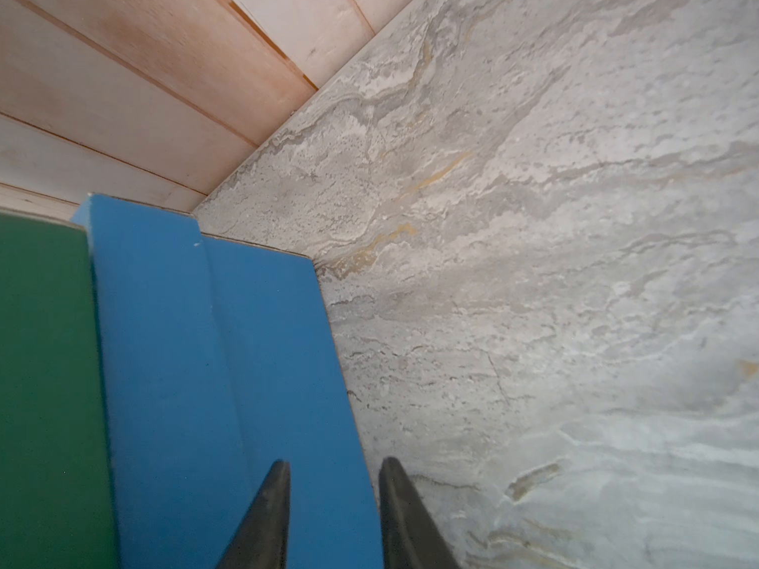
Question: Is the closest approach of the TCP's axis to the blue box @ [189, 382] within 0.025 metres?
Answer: No.

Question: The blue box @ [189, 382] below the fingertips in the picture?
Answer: No.

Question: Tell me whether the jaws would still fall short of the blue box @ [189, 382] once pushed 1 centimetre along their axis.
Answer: Yes.

